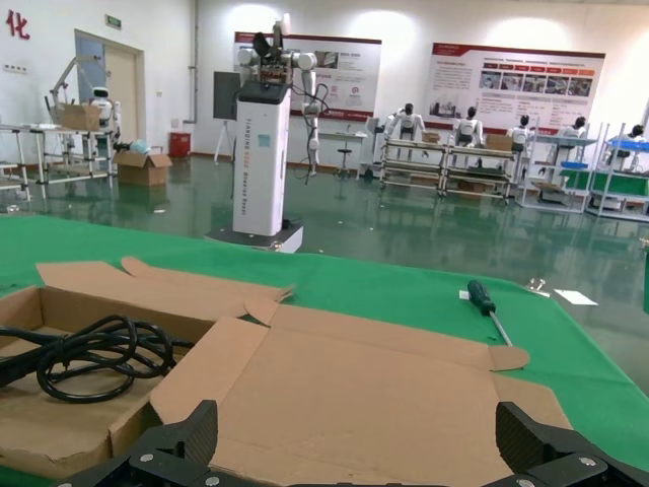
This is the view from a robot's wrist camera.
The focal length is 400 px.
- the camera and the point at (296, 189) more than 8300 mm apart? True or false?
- False.
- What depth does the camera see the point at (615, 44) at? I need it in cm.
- ~582.5 cm.
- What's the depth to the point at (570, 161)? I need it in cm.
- ~582.6 cm.
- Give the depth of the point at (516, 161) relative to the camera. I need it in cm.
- ~593.3 cm.
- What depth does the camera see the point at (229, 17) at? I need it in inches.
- ~258.1 in.
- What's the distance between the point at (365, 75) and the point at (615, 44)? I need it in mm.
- ~3701 mm.
